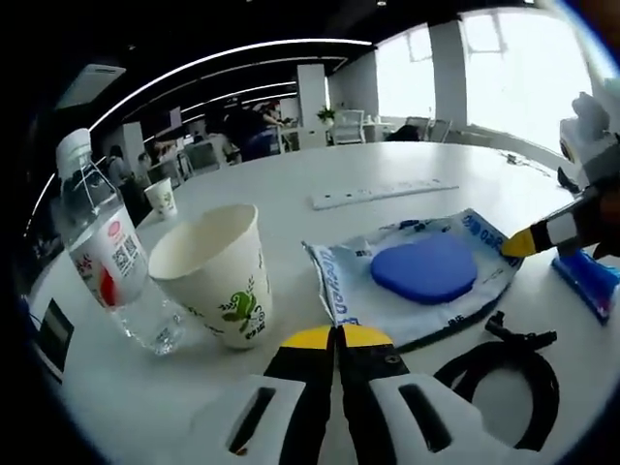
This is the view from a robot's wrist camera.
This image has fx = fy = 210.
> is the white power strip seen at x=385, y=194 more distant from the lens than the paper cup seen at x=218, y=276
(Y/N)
Y.
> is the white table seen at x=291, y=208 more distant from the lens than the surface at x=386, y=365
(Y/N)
Y.
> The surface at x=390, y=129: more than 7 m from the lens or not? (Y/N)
N.
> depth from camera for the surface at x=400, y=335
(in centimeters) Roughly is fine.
Close to 12 cm.
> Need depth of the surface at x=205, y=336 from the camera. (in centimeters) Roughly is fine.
Estimated at 13 cm.
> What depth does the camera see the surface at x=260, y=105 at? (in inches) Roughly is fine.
Around 176 in.
